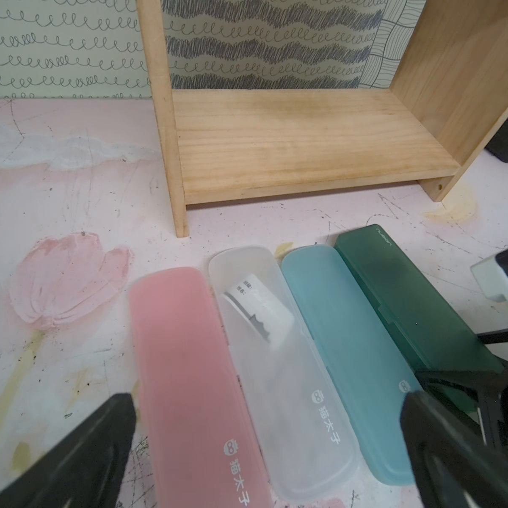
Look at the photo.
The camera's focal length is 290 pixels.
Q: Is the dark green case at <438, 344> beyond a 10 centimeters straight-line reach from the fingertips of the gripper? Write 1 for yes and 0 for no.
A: 1
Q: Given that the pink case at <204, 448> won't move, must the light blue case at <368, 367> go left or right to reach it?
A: left
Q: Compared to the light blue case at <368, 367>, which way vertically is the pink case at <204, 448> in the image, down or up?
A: down
